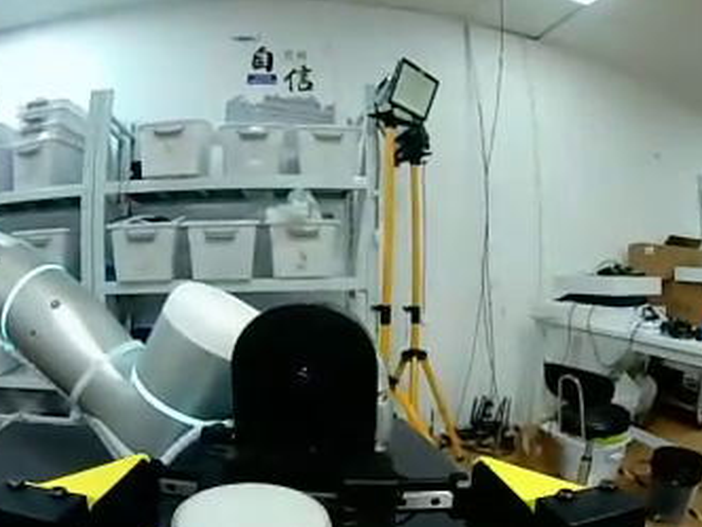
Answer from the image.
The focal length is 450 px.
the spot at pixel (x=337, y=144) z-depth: 6.1 feet
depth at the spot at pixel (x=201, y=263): 5.5 feet
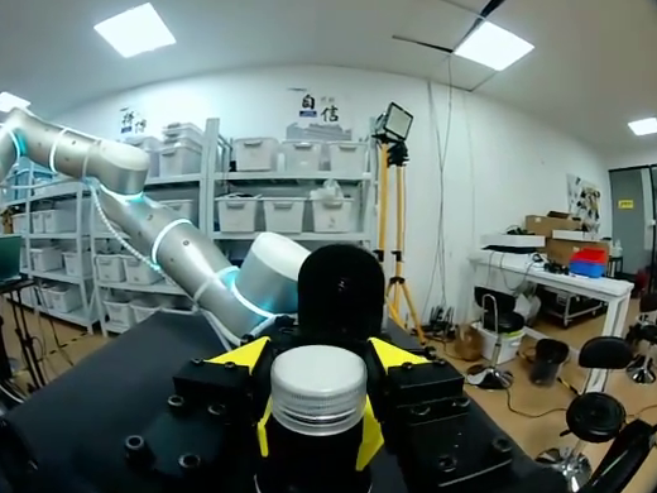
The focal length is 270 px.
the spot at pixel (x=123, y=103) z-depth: 6.5 feet
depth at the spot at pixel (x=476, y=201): 7.8 feet
